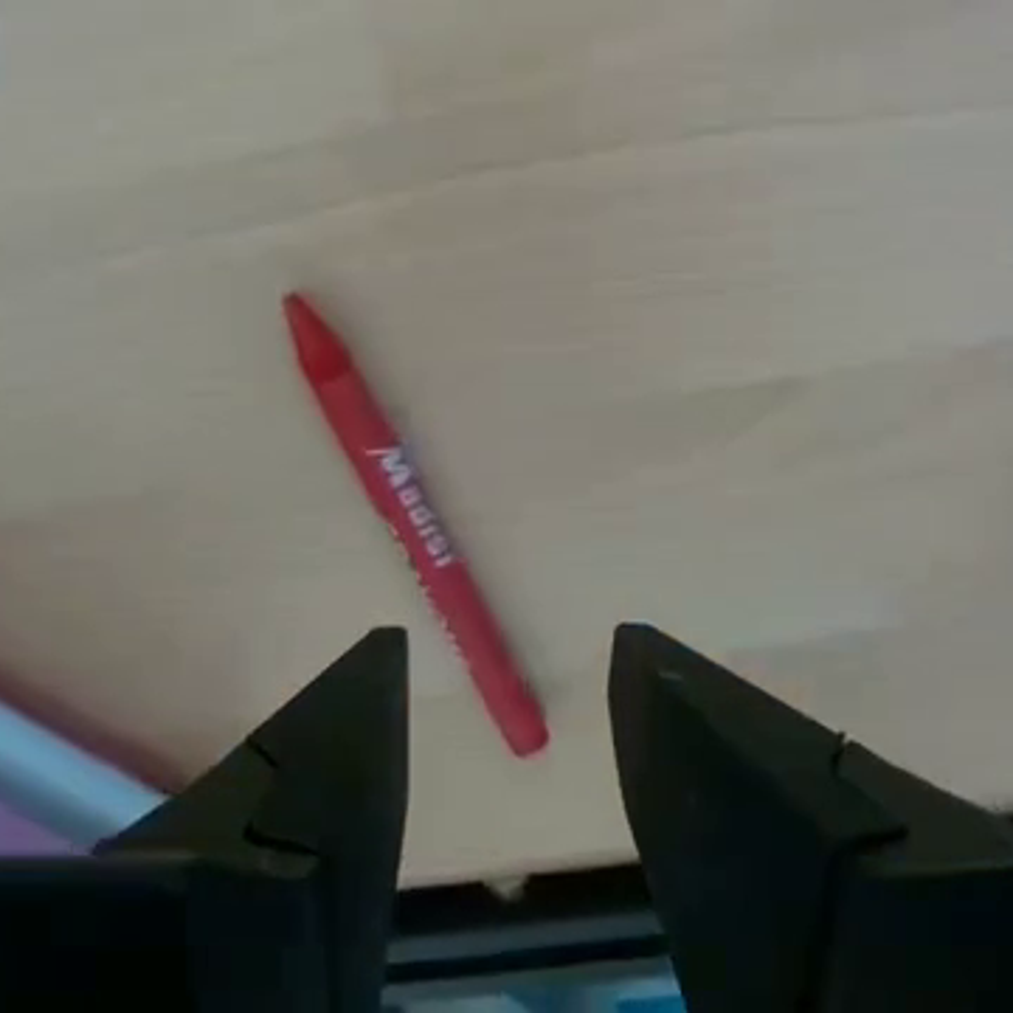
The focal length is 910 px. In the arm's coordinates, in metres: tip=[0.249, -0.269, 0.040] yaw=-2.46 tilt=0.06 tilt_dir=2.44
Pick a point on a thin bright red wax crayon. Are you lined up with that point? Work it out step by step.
Thin bright red wax crayon: at (412, 527)
Where the gripper would land: (476, 513)
Gap right in the image ≈ -0.010 m
Gap up in the image ≈ -0.002 m
Image right, in the arm's axes = (cos(yaw), sin(yaw)) = (cos(-2.46), sin(-2.46)) = (-0.777, -0.630)
Image up, in the arm's axes = (-sin(yaw), cos(yaw)) = (0.630, -0.777)
Move = gap right × image right + gap up × image up = -0.010 × (-0.777, -0.630) + (-0.002) × (0.630, -0.777) = (0.007, 0.008) m
New position = tip + move = (0.249, -0.269) + (0.007, 0.008) = (0.256, -0.261) m
Distance to move = √(0.007² + 0.008²) = 0.011 m
Lined up (within 0.02 m)? 0.011 < 0.02, so yes
